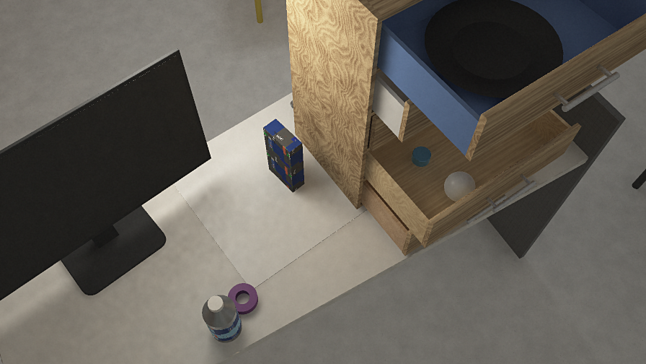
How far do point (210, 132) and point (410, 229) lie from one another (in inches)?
51.07

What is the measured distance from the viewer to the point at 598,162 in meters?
2.270

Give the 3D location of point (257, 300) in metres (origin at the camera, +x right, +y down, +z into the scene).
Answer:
(-0.147, 0.267, 1.308)

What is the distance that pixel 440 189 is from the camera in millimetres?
1306

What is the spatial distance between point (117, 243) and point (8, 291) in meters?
0.246

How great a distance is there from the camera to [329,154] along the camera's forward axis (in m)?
1.401

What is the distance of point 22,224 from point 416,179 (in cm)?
82.1

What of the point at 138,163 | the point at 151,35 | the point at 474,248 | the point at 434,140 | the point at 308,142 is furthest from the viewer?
the point at 151,35

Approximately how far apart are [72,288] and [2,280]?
0.165 meters

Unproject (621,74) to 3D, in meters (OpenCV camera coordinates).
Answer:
(1.285, -0.464, 2.503)

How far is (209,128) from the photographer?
2350mm

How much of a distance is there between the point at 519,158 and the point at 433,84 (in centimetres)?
55.0

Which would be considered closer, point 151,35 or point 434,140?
point 434,140

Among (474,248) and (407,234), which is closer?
(407,234)

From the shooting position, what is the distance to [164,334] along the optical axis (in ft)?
4.187

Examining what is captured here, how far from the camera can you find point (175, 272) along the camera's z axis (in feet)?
4.431

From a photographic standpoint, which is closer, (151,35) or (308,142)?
(308,142)

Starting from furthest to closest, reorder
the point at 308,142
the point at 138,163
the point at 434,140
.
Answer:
the point at 308,142, the point at 434,140, the point at 138,163

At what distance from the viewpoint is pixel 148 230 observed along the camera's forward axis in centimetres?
139.4

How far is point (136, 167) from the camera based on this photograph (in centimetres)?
124.6

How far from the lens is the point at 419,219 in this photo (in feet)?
3.894

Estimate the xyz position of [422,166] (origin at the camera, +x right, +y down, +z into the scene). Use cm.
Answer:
(22.7, -3.6, 133.4)

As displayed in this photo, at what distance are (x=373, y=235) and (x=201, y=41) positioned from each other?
156.1 cm
